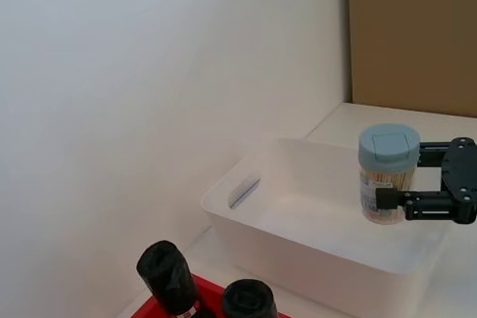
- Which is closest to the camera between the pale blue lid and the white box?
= pale blue lid
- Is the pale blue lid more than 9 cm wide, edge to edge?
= no
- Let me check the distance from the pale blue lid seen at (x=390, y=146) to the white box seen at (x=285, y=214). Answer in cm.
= 33.0
